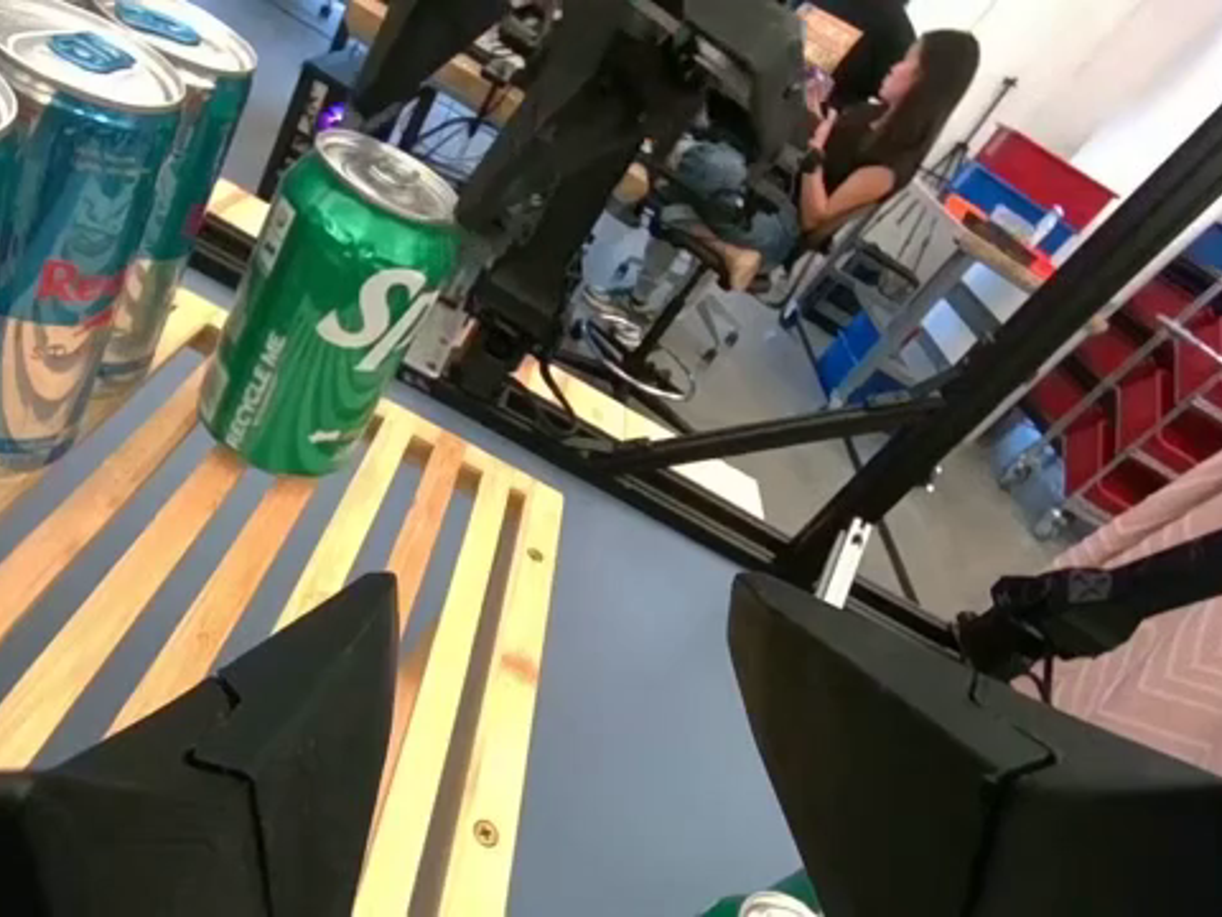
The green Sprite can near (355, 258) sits 259 millimeters from the camera.
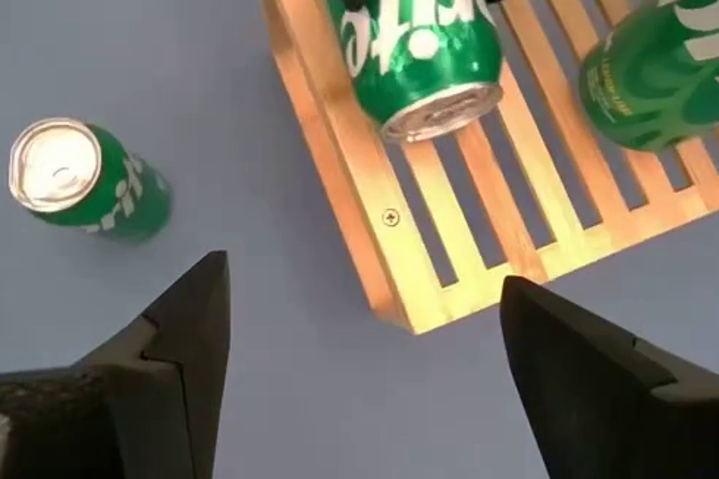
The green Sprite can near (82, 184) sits 261 millimeters from the camera.
